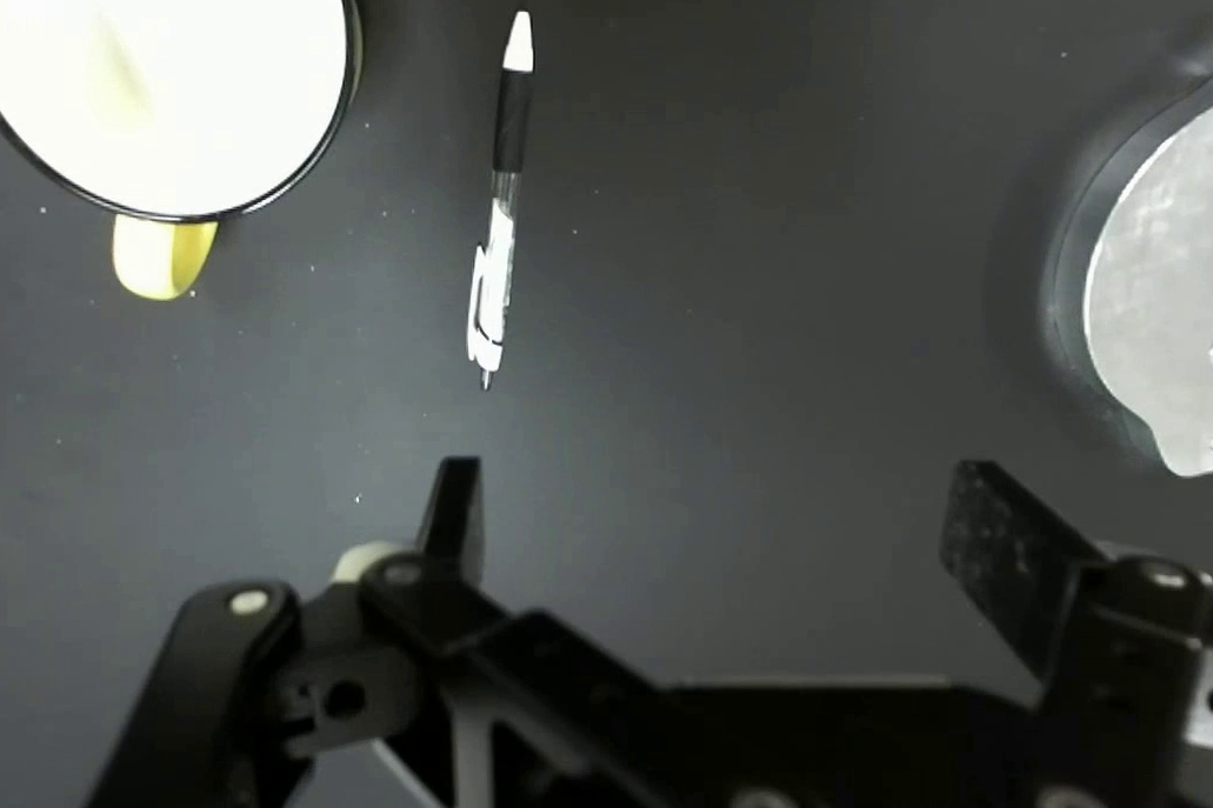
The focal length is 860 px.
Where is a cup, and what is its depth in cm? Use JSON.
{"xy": [160, 254], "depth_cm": 24.8}
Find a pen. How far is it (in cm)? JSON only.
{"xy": [510, 138], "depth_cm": 31.4}
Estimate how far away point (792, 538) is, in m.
0.404
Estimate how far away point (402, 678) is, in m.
0.113
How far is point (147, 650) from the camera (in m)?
0.379
